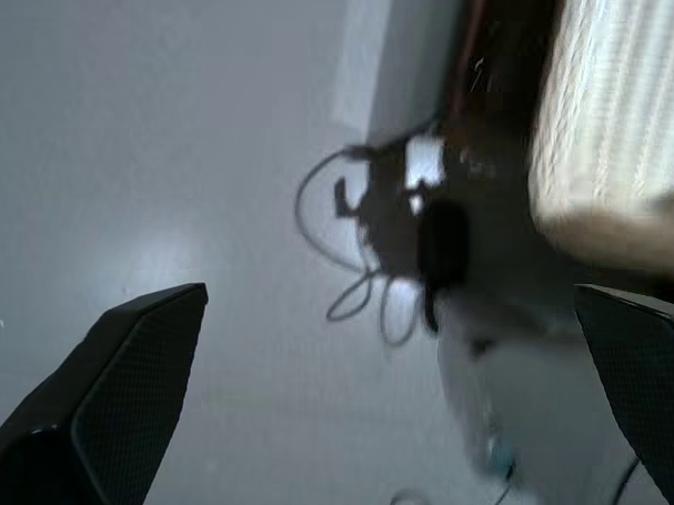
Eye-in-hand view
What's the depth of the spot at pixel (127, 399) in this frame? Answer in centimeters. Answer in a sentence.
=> From where the picture was taken, the spot at pixel (127, 399) is about 7.5 cm away.
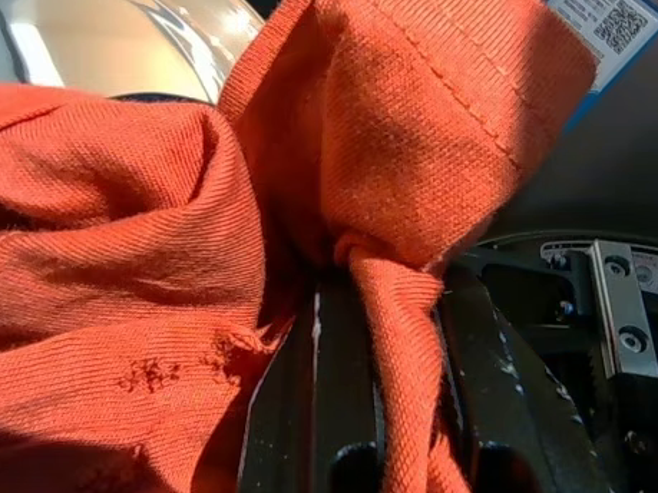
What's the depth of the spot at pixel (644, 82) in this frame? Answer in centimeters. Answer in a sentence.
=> From where the picture was taken, the spot at pixel (644, 82) is about 27.0 cm away.
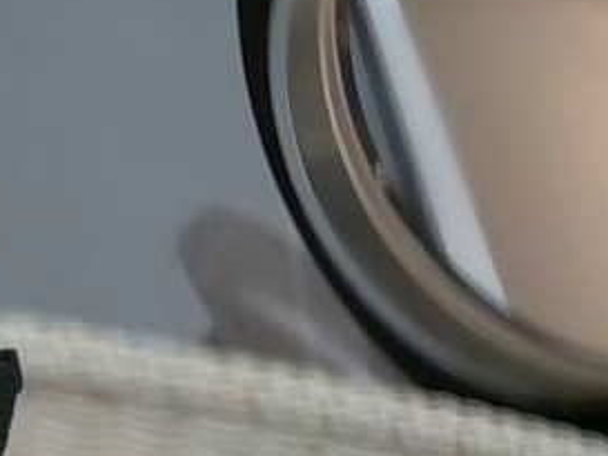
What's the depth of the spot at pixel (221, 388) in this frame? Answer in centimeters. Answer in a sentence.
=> From where the picture was taken, the spot at pixel (221, 388) is about 25.1 cm away.
